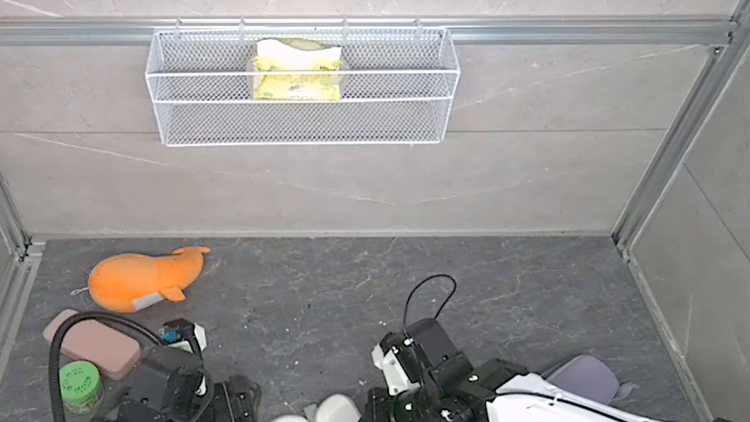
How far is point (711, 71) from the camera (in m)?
0.976
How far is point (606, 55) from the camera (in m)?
0.980
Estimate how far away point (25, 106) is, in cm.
104.5
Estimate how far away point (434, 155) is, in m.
1.131
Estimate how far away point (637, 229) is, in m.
1.225
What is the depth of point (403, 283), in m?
1.167
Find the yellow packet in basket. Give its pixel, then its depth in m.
(285, 68), 0.888 m
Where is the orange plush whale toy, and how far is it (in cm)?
(121, 283), 109.1 cm
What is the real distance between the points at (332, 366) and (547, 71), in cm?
58.1
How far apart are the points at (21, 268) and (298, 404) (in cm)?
62.3
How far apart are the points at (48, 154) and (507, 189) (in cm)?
83.6
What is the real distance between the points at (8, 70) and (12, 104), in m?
0.058
